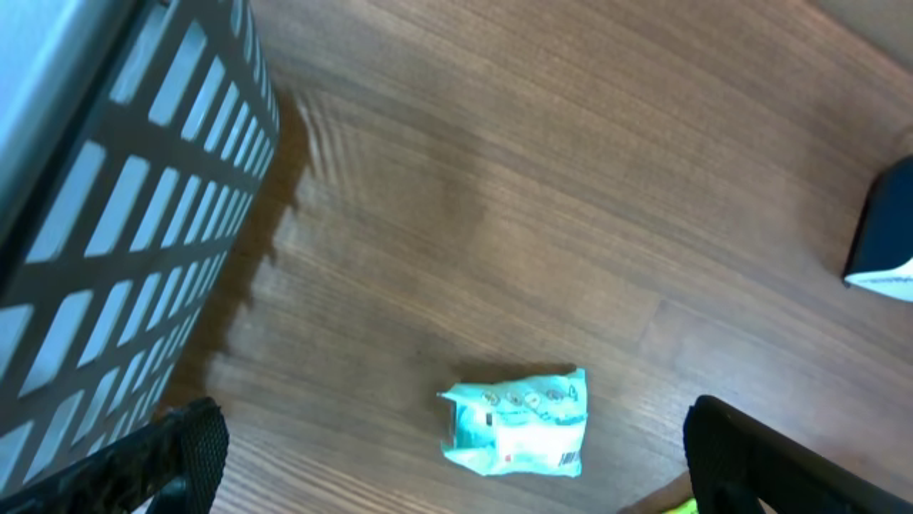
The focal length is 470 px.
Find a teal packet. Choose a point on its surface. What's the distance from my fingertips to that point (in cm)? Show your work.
Where the fingertips would meet: pixel (453, 422), depth ≈ 9.5 cm
Teal packet: pixel (518, 423), depth ≈ 31.4 cm
Ahead = object depth - fingertip depth = 31.4 - 9.5 = 21.9 cm
Right of the fingertips ≈ 4.2 cm
Down from the fingertips ≈ 7.8 cm
Straight-line distance = √(ahead² + right² + down²) = √(21.9² + 4.2² + 7.8²) = 23.6 cm
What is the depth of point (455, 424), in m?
0.33
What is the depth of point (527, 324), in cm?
35.6
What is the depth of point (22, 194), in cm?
8.0
